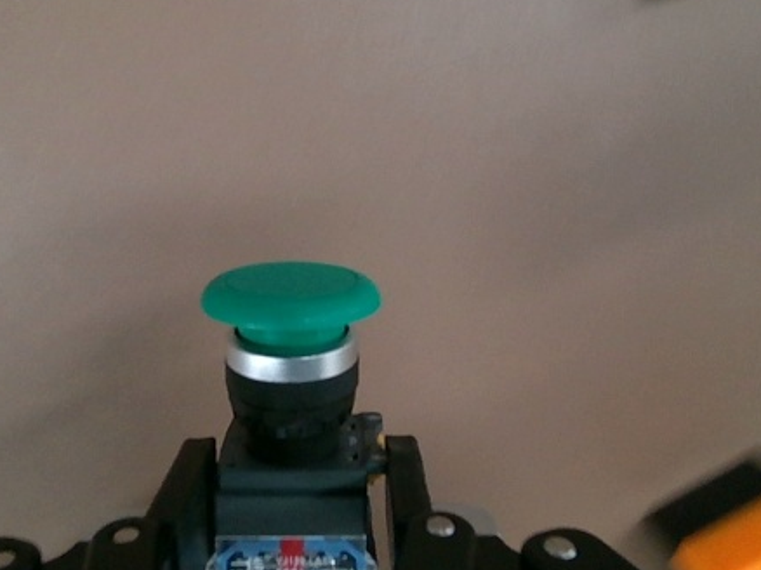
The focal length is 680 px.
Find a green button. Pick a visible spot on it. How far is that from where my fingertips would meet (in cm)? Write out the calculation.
Where the fingertips would meet: pixel (298, 471), depth: about 16.4 cm
Green button: pixel (294, 310), depth: about 14.1 cm
Ahead = object depth - fingertip depth = 14.1 - 16.4 = -2.3 cm
Right of the fingertips: about 0.1 cm
Down from the fingertips: about -4.2 cm
Distance = sqrt(ahead^2 + right^2 + down^2) = sqrt((-2.3)^2 + 0.1^2 + (-4.2)^2) = 4.8 cm
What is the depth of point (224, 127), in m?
0.317
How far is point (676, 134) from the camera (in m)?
0.328
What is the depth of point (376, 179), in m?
0.325
